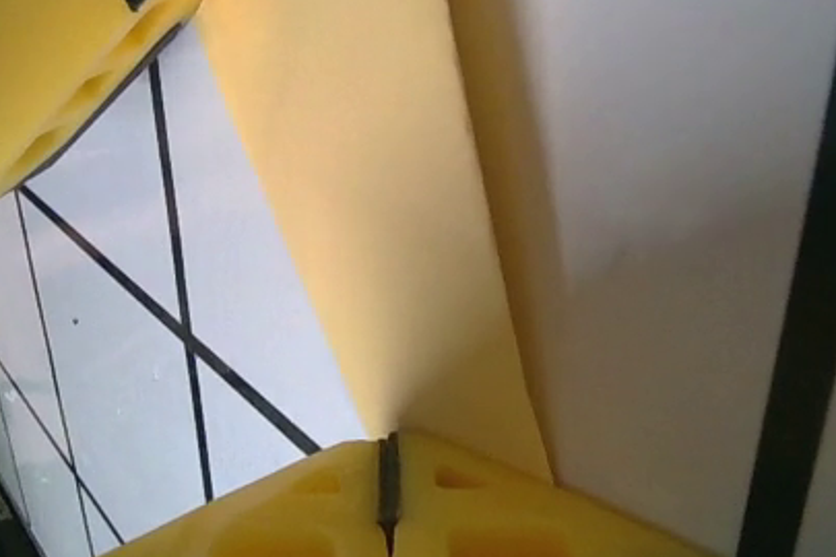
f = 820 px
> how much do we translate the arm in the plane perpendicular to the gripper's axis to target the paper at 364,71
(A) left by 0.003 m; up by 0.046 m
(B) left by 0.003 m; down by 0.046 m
A
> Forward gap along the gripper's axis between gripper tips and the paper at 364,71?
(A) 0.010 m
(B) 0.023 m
A
